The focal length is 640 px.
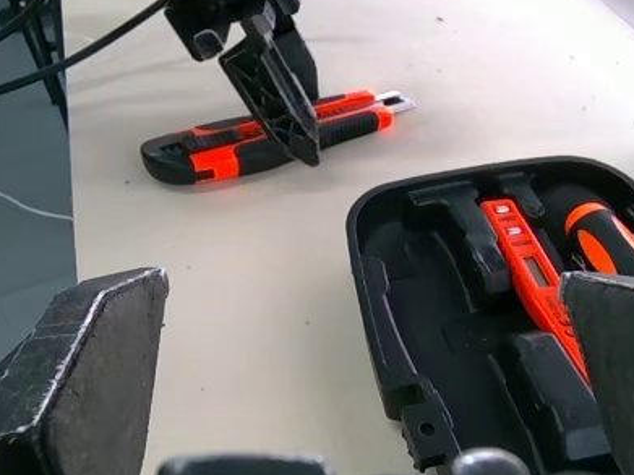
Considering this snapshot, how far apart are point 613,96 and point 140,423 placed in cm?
35.8

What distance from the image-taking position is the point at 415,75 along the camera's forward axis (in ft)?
1.289

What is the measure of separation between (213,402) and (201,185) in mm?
127

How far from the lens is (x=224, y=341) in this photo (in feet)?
0.838

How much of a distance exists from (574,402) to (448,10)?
31.7cm

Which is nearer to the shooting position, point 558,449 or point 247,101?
point 558,449

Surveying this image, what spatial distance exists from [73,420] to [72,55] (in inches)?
14.53

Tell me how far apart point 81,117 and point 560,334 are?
27.8cm

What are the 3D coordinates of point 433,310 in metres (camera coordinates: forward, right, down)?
(0.267, 0.048, 0.030)

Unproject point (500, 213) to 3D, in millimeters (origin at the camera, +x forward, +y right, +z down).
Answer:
(282, 80, -11)

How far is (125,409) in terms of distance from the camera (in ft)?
0.256

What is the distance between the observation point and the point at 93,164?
1.111ft

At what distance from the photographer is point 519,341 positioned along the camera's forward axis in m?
0.236

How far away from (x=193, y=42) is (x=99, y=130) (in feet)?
0.292

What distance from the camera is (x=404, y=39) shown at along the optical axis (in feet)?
1.384

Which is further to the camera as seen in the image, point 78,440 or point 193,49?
point 193,49

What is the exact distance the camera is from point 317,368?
24.5cm

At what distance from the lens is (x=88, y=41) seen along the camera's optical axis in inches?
16.59

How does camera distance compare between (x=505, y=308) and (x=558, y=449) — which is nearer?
(x=558, y=449)

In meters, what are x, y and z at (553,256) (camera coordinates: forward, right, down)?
(0.273, 0.101, 0.008)

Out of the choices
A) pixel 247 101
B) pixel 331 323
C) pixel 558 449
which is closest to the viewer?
pixel 558 449

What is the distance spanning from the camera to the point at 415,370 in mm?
246

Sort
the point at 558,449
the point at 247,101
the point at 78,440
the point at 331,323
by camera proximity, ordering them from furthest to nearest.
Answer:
the point at 247,101 > the point at 331,323 > the point at 558,449 > the point at 78,440
